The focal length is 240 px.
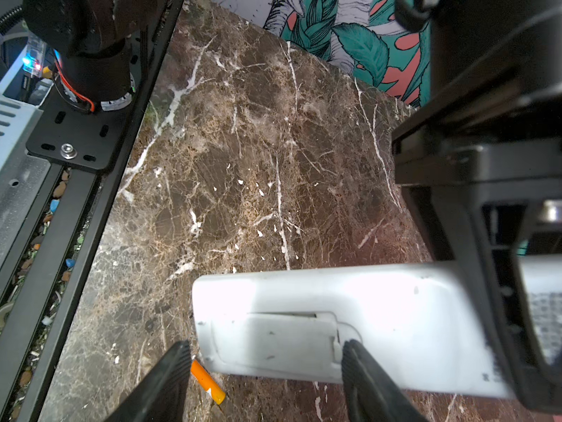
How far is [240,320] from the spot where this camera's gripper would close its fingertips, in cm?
2.1

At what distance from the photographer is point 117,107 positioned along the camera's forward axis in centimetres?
25.8

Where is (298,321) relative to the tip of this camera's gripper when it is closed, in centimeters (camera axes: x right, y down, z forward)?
(1.5, -0.7, 1.1)

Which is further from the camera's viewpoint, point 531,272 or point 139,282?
point 139,282

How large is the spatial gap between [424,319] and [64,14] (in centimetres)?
27.2

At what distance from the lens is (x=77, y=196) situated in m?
0.220

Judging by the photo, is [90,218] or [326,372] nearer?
[326,372]

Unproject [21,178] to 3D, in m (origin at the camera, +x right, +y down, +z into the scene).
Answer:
(-0.242, -0.028, 0.203)

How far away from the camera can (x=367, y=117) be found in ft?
1.648

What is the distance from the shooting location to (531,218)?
6.5cm

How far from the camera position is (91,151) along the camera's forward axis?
23.3cm

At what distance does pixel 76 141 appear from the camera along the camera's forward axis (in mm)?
229

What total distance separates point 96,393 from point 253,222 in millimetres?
209

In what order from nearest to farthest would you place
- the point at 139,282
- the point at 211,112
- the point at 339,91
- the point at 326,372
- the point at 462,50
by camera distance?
the point at 462,50, the point at 326,372, the point at 139,282, the point at 211,112, the point at 339,91

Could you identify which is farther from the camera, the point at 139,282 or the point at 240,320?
the point at 139,282

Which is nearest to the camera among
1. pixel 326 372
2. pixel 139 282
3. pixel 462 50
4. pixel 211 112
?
pixel 462 50

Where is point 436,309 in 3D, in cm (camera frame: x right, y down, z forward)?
(5.9, 3.5, 9.3)

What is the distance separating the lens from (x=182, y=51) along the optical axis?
34.7 cm

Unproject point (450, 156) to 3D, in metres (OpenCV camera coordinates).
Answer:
(0.048, -0.014, 0.071)

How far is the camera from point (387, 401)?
6.2cm

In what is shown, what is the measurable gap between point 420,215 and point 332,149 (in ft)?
1.071

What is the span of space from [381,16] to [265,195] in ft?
1.457

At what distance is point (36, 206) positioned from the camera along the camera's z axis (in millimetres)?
202

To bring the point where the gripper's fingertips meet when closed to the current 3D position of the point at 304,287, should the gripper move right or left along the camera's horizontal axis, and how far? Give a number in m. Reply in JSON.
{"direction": "right", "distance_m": 0.018}

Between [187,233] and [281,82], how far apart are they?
30.6cm

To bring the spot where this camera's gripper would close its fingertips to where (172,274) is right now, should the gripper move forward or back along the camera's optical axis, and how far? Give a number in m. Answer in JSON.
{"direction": "forward", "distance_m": 0.142}

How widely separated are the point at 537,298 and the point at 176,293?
246 millimetres
